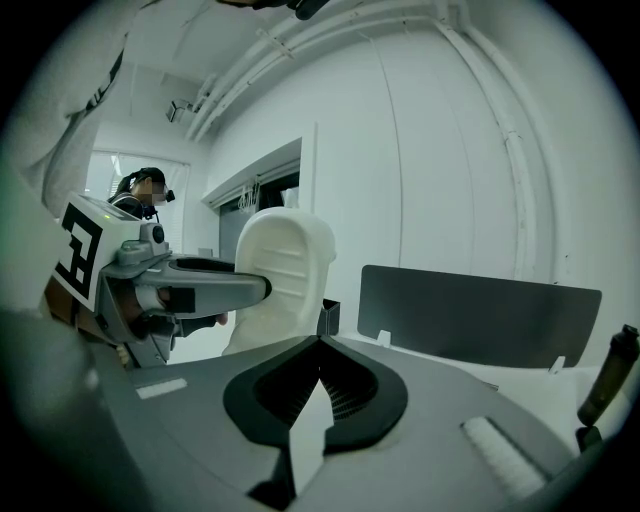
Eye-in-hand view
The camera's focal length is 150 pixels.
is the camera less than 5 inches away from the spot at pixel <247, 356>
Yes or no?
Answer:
Yes.
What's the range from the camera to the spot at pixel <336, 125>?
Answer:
That's 67.9 centimeters.
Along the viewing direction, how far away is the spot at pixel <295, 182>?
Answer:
The camera is 124.4 centimeters from the spot at pixel <295, 182>.
